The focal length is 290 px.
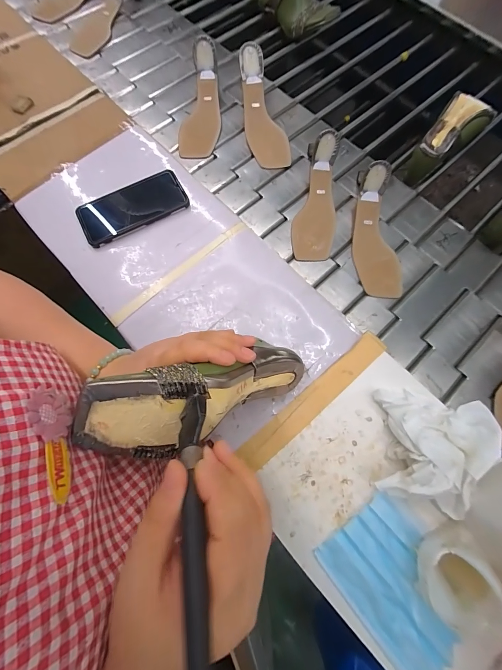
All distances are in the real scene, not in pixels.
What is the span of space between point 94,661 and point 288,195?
579 millimetres

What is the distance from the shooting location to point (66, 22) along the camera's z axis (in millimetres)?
612

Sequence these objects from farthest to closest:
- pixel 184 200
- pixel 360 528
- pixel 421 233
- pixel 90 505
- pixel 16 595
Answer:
pixel 421 233, pixel 184 200, pixel 360 528, pixel 90 505, pixel 16 595

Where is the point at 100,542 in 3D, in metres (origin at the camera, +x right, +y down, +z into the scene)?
(-0.103, 0.141, 0.212)

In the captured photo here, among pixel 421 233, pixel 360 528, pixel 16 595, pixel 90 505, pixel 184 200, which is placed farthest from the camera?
pixel 421 233

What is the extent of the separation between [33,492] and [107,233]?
0.363 metres

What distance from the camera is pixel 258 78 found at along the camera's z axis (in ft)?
1.688

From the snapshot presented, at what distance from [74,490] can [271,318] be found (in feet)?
0.919

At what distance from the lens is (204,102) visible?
0.548 meters

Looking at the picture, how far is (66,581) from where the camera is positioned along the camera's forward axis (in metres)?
0.181

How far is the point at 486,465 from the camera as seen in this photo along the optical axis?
1.050ft

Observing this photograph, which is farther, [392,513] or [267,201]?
[267,201]

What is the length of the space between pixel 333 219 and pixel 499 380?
36.1 centimetres

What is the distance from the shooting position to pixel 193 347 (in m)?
0.247

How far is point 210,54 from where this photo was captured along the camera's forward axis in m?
0.508

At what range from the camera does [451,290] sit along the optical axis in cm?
47.0

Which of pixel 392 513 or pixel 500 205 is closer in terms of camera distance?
pixel 392 513

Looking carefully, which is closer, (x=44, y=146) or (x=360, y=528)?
(x=360, y=528)

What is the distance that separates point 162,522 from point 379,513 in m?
0.271

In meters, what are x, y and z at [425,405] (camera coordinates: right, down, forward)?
(0.221, 0.087, 0.366)

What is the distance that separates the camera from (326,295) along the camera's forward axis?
467 millimetres

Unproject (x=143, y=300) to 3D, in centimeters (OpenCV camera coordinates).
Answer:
(-15.3, -5.2, 41.3)

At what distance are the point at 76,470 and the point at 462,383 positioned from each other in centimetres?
49.1
